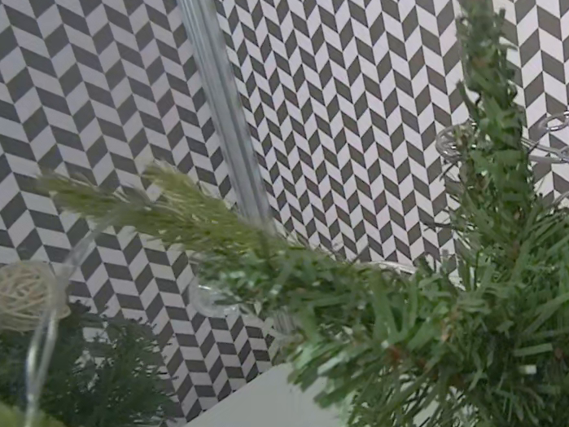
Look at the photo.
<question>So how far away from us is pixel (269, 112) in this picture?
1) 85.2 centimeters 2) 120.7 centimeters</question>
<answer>1</answer>
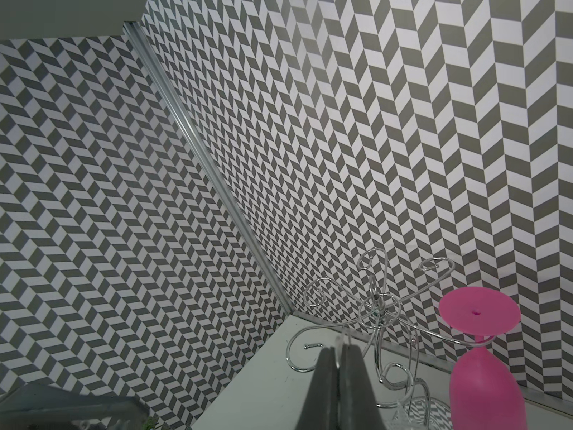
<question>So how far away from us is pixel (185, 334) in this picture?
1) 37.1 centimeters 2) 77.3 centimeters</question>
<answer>2</answer>
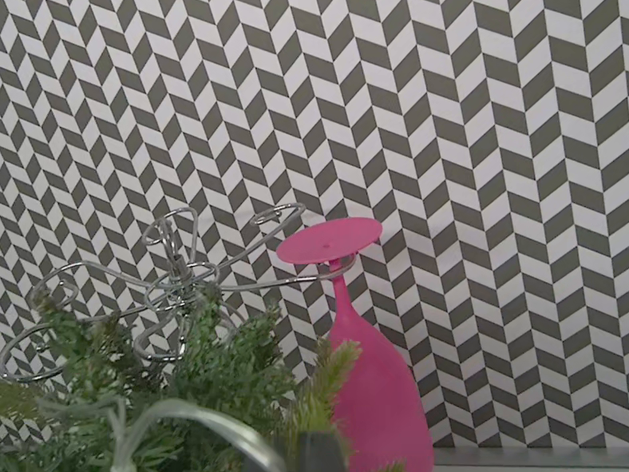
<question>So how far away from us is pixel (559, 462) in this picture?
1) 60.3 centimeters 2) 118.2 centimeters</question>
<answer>1</answer>
